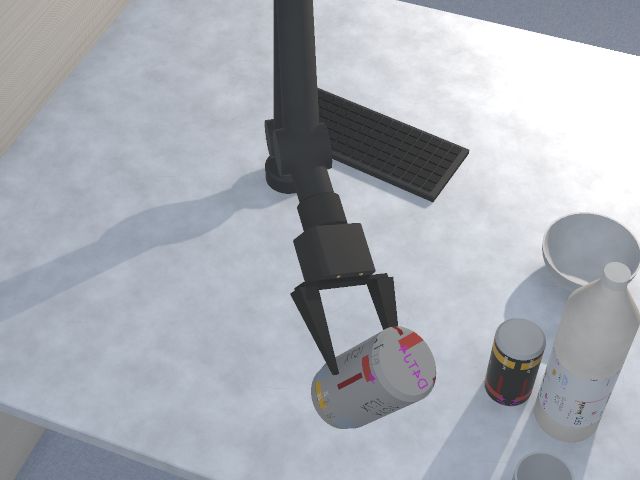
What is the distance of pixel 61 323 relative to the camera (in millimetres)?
1488

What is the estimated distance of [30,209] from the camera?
1632 millimetres

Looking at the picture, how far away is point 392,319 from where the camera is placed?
124.2 cm

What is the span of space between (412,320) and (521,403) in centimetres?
20.1

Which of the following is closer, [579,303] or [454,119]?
[579,303]

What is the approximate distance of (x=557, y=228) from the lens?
1.546 metres

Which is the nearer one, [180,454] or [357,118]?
[180,454]

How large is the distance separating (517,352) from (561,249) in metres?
0.305

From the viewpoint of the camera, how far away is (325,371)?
121.2 centimetres

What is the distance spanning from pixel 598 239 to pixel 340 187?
415mm

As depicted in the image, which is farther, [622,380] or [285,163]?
[622,380]

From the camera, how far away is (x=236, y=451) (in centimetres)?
135.3

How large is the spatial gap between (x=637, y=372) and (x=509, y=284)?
8.85 inches

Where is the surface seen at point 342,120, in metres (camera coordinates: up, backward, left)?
(0.204, -1.742, -0.038)

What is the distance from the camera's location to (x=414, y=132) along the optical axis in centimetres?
172.3

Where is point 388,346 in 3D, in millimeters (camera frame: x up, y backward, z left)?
(-119, -1136, -76)

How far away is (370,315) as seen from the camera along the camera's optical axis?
4.913 ft
